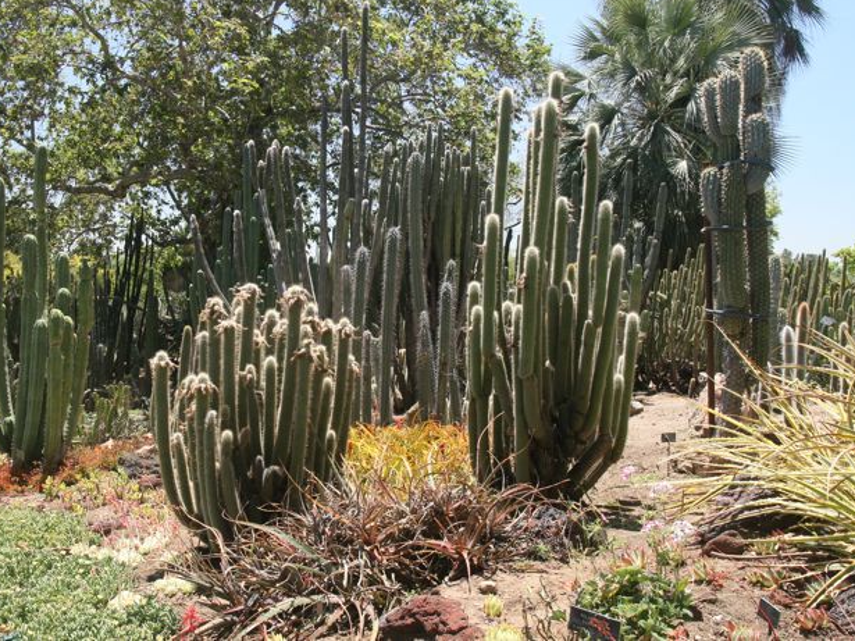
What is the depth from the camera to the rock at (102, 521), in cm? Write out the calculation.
Edge pixels: (85, 521), (122, 521)
Physical size across the view ≈ 22.5 cm
Apparent size = 122 - 85 = 37 px
Focal length ≈ 980 px
Depth = focal length × physical size / apparent size = 980 × 22.5 / 37 = 595.9 cm
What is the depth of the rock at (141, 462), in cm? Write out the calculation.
Edge pixels: (117, 466), (157, 458)
Physical size across the view ≈ 30.9 cm
Apparent size = √((157 - 117)² + (466 - 458)²) = 41 px
Depth = focal length × physical size / apparent size = 980 × 30.9 / 41 = 738.6 cm
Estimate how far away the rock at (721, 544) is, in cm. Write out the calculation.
Edge pixels: (703, 546), (746, 545)
Physical size across the view ≈ 17.9 cm
Apparent size = √((746 - 703)² + (546 - 545)²) = 43 px
Depth = focal length × physical size / apparent size = 980 × 17.9 / 43 = 408.0 cm
